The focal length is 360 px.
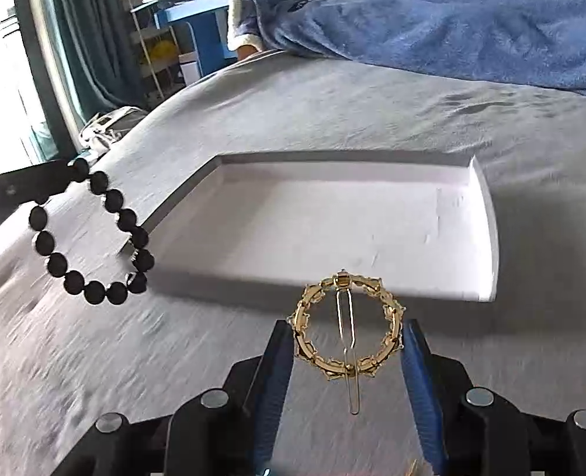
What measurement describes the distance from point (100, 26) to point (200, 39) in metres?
0.636

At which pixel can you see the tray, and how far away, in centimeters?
(489, 235), 22.6 centimeters

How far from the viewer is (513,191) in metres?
0.318

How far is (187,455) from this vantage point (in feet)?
0.206

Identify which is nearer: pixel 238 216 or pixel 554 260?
pixel 554 260

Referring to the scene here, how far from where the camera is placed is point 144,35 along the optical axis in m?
1.828

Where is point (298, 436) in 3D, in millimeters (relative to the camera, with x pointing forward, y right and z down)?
(180, 0, 111)

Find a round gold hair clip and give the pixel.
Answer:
(347, 332)

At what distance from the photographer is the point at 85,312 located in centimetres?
29.7

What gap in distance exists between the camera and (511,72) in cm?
64.9

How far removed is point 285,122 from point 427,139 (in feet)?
0.760

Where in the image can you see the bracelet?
(92, 235)

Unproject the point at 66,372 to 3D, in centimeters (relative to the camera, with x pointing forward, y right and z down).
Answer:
(24.3, -19.4, 10.9)

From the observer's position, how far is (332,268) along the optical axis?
0.279 meters

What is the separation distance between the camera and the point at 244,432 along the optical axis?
0.073 metres

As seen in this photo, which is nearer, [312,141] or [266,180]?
[266,180]

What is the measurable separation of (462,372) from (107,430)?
92 millimetres

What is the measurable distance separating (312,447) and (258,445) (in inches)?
4.82

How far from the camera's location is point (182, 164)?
19.91 inches

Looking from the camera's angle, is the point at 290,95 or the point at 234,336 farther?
the point at 290,95
